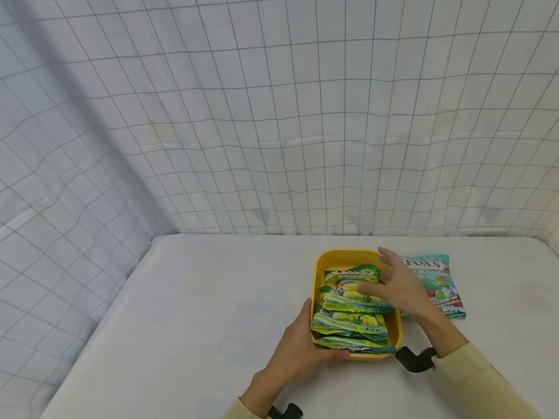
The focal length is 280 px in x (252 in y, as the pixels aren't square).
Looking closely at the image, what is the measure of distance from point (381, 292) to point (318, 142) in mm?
344

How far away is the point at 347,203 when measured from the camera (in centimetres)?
67.7

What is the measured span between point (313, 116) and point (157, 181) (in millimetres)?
406

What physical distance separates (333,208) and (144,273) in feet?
1.645

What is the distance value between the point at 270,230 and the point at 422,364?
0.483 metres

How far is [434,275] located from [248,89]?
55.3cm

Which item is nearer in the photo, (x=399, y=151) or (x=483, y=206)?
(x=399, y=151)

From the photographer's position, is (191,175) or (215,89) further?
(191,175)

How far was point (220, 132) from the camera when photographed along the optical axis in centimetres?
58.5

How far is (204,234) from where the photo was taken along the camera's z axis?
0.806 meters

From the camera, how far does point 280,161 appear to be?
0.604m

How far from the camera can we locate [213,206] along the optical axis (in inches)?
29.13

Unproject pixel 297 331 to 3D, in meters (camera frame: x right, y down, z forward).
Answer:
(0.030, 0.220, 0.451)

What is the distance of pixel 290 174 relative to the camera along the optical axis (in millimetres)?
627

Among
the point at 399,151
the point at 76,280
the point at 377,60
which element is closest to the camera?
the point at 377,60

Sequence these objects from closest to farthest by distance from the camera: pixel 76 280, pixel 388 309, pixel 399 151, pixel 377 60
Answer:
1. pixel 377 60
2. pixel 388 309
3. pixel 399 151
4. pixel 76 280

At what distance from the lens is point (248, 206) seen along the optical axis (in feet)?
2.369

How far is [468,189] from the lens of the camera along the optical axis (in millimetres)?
598

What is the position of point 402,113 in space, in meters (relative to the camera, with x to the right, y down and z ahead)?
(0.225, -0.195, 0.489)

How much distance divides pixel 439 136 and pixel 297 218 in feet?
1.257

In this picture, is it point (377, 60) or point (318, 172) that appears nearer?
point (377, 60)

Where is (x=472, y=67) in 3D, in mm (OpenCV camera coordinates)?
(324, -265, 437)

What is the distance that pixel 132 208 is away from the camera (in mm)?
740
